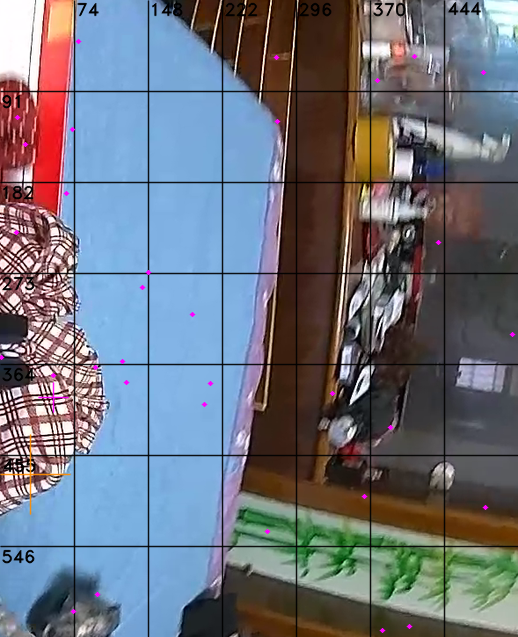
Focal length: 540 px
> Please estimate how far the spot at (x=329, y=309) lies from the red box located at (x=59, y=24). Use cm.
About 62.1 cm
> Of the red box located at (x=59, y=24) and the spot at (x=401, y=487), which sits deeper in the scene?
The spot at (x=401, y=487)
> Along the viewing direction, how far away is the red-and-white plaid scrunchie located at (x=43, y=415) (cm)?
About 12.9 cm
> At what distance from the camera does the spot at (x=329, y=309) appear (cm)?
About 82.7 cm
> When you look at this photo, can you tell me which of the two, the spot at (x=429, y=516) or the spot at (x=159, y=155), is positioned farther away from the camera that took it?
The spot at (x=429, y=516)
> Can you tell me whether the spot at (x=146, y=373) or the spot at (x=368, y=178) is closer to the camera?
The spot at (x=146, y=373)
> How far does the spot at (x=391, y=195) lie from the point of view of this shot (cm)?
About 90.5 cm
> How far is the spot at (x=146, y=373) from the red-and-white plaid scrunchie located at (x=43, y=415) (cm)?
About 34.0 cm
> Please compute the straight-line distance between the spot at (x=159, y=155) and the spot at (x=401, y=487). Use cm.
About 69.3 cm
